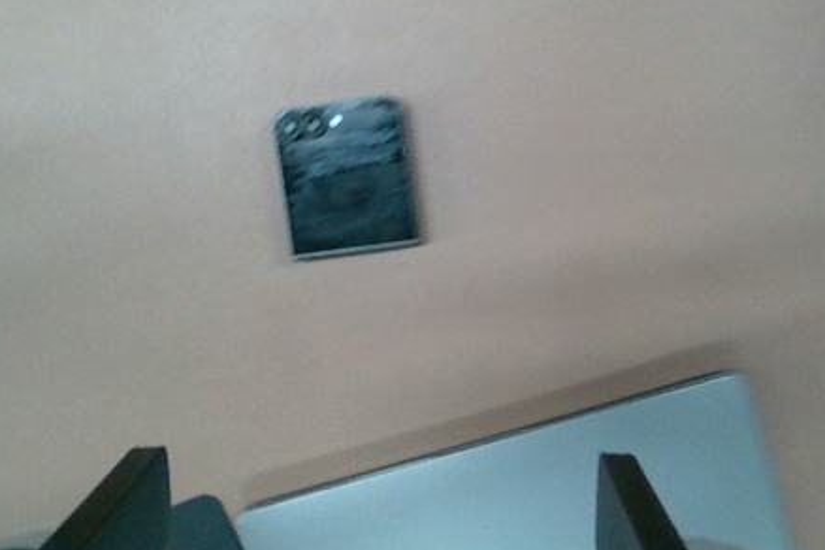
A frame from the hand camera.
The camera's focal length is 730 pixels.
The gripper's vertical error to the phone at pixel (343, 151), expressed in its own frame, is 2.4 in up.
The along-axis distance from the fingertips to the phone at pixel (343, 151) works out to 9.7 in.
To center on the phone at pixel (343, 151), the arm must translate left.
